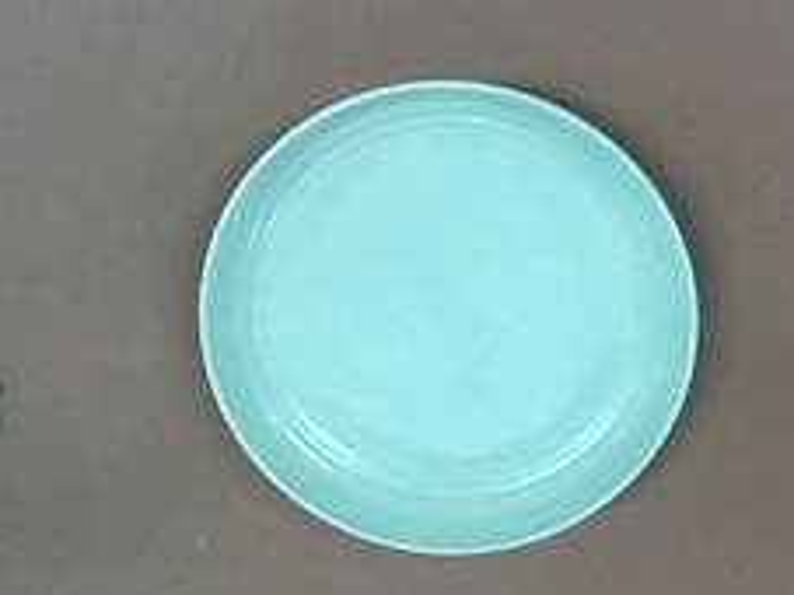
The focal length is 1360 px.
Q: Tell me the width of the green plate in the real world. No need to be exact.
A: 20 cm
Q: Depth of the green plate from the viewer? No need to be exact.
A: I'd estimate 56 cm.
